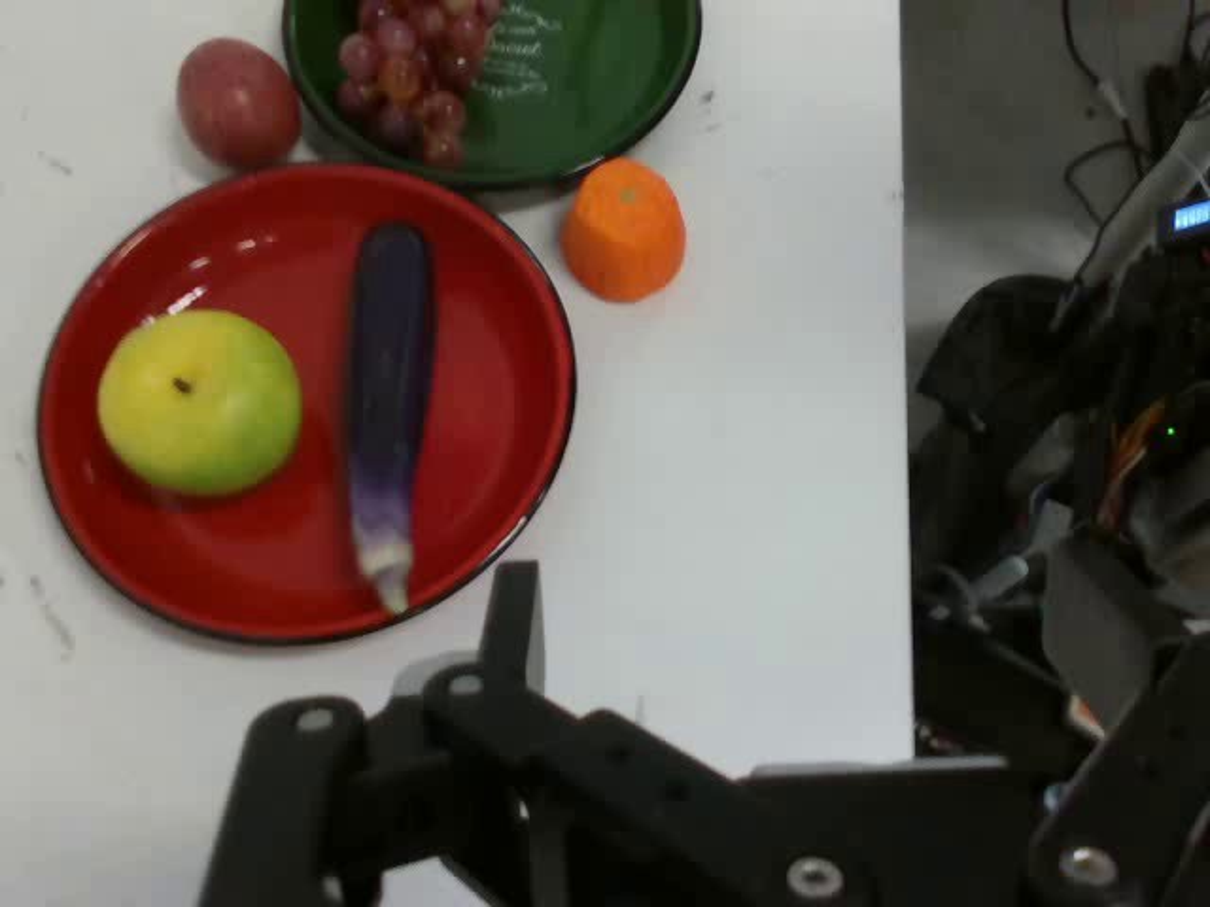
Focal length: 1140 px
Any idea how wide the eggplant is, in mm?
=> About 35 mm, judging by the image.
In this image, is the orange narrower than 40 mm? Reply YES or NO.
=> NO
Distance from camera: which is greater, the green plate or the counter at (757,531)?
=> The green plate is more distant.
depth from camera for the apple
Answer in mm.
=> It's 486 mm away.
Length of the eggplant (longest side), in mm?
=> 183 mm, roughly.
